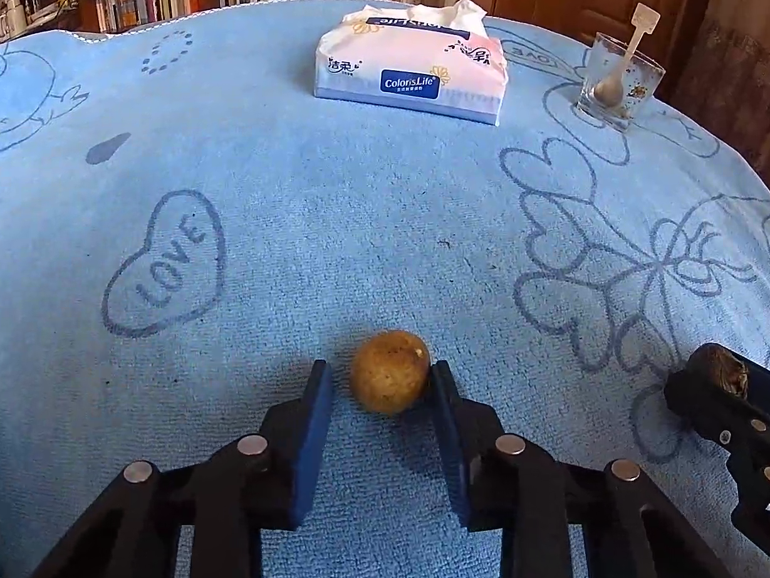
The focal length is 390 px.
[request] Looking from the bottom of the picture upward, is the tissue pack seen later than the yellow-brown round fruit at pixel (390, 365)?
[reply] yes
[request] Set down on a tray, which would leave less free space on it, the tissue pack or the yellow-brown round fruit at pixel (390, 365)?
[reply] the tissue pack
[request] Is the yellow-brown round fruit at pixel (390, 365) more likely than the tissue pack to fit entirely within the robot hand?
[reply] yes
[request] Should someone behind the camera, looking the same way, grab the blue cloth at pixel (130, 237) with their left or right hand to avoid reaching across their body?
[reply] left
